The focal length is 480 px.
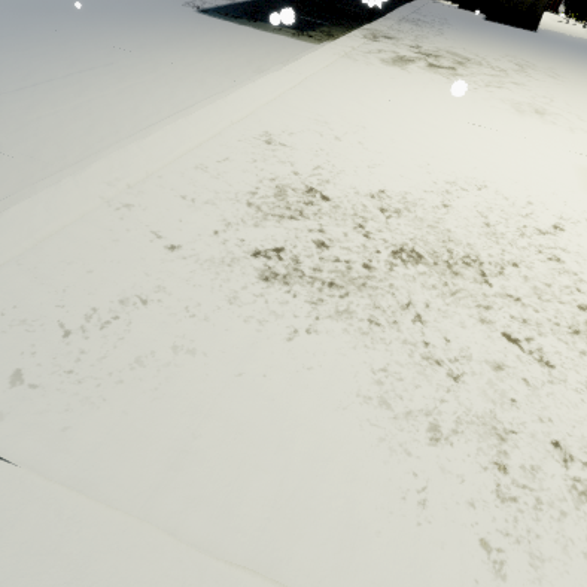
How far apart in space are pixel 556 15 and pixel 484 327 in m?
20.3

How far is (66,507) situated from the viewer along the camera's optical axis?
149 cm

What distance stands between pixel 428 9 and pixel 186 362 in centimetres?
1279

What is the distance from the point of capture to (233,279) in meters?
2.49

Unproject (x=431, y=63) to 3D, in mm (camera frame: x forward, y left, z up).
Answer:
(7097, -2106, 3492)

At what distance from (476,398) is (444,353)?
268mm

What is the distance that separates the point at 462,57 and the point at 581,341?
696 centimetres

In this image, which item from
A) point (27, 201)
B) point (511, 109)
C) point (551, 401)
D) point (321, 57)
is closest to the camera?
point (551, 401)

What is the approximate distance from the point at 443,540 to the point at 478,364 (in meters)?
0.91

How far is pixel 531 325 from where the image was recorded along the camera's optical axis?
8.34ft

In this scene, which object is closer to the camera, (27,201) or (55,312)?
(55,312)

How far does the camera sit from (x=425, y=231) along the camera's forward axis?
10.3ft

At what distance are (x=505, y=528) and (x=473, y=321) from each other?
3.63ft

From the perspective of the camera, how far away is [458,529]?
1.63m

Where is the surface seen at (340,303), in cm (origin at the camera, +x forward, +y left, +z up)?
(246, -25, -5)

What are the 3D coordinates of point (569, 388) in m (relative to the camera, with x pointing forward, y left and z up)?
(2.20, -1.31, -0.45)

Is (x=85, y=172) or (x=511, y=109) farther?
(x=511, y=109)

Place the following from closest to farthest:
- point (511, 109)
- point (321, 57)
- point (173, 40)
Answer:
point (511, 109) < point (321, 57) < point (173, 40)

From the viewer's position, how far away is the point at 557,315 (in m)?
2.64

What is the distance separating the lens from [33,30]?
6239 millimetres

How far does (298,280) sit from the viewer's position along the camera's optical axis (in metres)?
2.55

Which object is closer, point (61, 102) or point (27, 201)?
point (27, 201)

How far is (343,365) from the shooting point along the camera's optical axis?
213 cm
